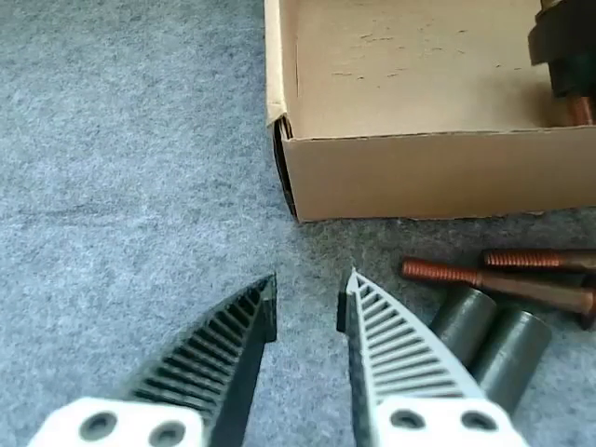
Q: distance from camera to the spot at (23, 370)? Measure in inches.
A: 6.3 in, roughly.
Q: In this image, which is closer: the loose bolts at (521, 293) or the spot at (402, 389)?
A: Pretty sure it's the spot at (402, 389).
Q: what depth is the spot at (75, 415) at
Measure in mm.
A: 72 mm.
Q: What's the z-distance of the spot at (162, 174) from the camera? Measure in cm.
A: Looks like 19.3 cm.
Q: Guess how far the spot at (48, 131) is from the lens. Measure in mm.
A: 214 mm, roughly.
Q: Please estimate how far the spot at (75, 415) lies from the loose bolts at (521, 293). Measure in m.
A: The distance is about 0.137 m.
